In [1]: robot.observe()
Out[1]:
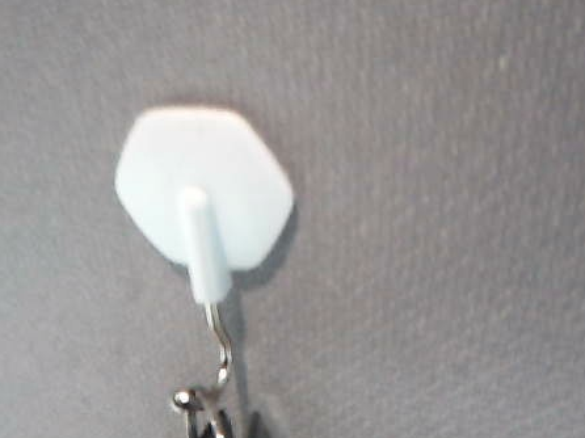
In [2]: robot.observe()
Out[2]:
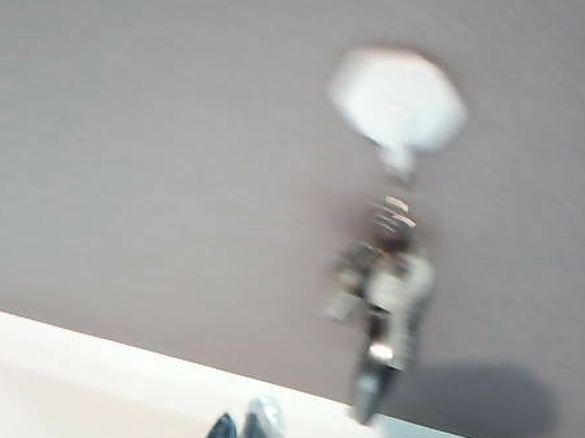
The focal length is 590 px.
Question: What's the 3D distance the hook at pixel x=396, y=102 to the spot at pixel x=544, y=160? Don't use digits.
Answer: four centimetres

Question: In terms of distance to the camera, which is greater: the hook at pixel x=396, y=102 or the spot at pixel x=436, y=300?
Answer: the spot at pixel x=436, y=300

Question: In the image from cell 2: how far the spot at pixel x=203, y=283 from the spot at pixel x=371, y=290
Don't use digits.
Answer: nine centimetres

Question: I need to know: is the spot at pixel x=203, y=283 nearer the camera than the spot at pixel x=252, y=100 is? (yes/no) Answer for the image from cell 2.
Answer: no

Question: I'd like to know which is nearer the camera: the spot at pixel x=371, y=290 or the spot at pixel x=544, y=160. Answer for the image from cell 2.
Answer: the spot at pixel x=544, y=160

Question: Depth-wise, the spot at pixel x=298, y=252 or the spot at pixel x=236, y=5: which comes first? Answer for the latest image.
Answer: the spot at pixel x=236, y=5

